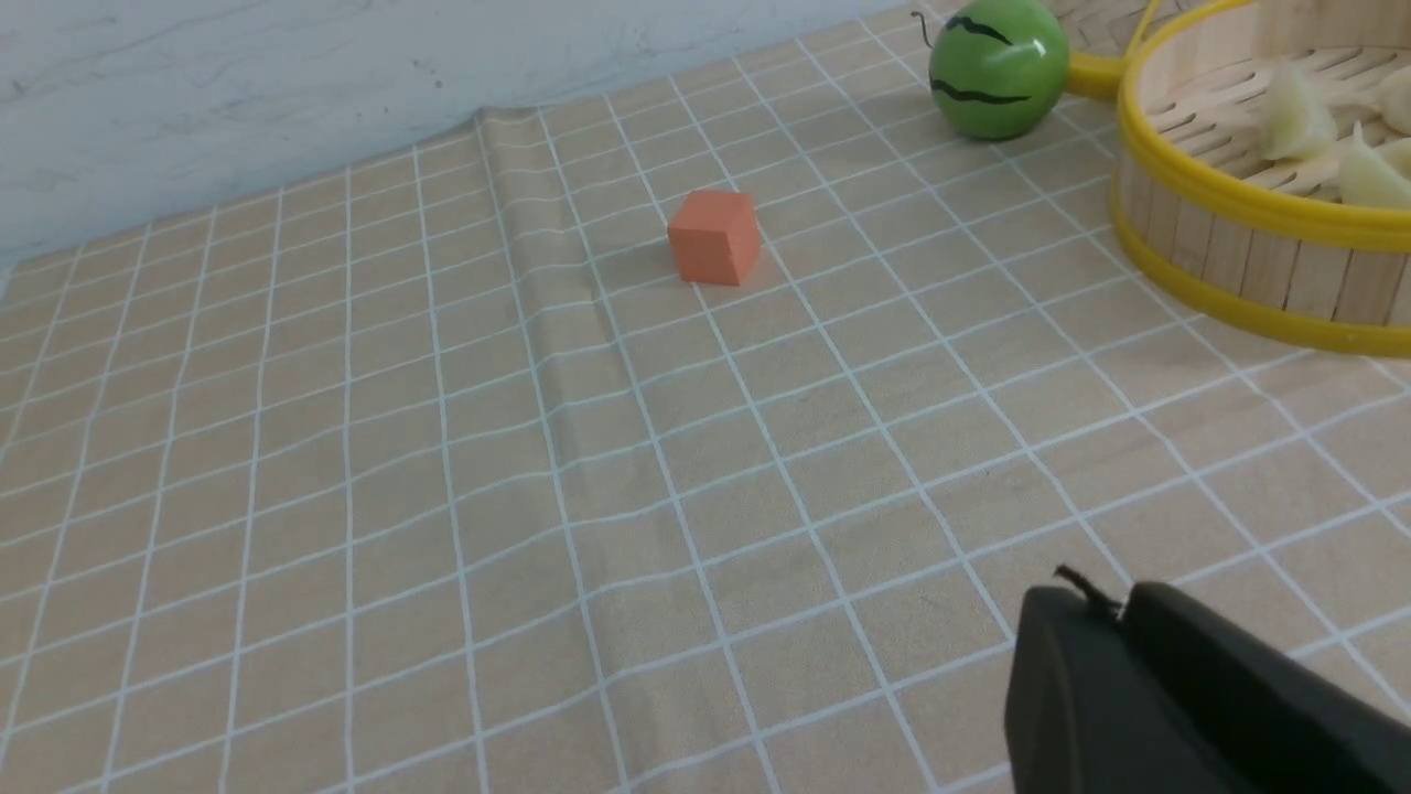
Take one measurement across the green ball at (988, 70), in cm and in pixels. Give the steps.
True size ≈ 7.3 cm
Opposite edges: (929, 70), (1067, 70)
Size in pixels = 1067 − 929 = 138 px
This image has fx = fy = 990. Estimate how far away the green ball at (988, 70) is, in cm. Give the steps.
Distance = focal length × true size ÷ size in pixels = 990 × 7.3 ÷ 138 = 52.4 cm
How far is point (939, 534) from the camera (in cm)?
38.6
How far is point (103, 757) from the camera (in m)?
0.390
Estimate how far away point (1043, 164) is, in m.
0.551
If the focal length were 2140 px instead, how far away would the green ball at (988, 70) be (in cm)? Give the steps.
Distance = focal length × true size ÷ size in pixels = 2140 × 7.3 ÷ 138 = 113.2 cm
